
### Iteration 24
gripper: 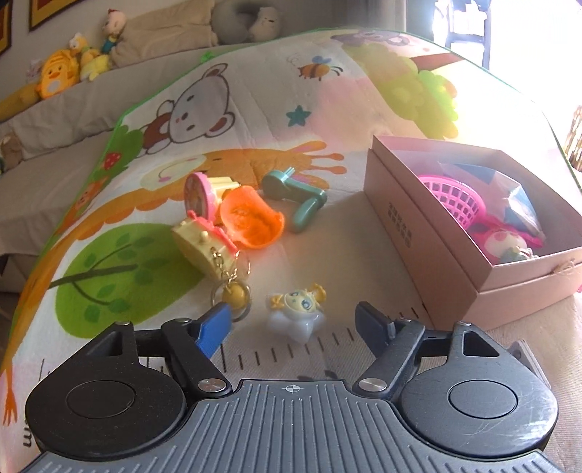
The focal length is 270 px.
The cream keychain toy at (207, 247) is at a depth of 7 inches.
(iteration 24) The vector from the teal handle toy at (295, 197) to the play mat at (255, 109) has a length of 12 inches.

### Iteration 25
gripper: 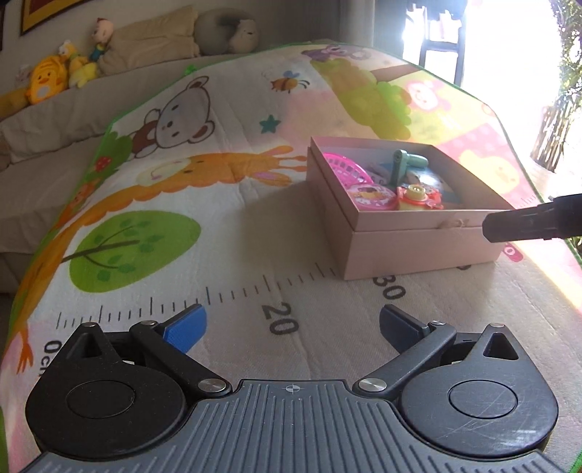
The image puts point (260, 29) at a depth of 40 inches.
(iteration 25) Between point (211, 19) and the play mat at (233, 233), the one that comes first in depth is the play mat at (233, 233).
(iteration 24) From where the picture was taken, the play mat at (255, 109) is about 19 inches away.
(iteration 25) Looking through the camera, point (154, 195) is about 13 inches away.
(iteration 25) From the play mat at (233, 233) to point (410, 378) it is 10 inches.
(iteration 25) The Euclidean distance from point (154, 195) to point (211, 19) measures 43 inches.
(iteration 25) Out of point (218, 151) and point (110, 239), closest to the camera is point (110, 239).
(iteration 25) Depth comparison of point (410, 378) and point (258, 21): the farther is point (258, 21).
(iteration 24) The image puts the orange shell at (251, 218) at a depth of 9 inches.
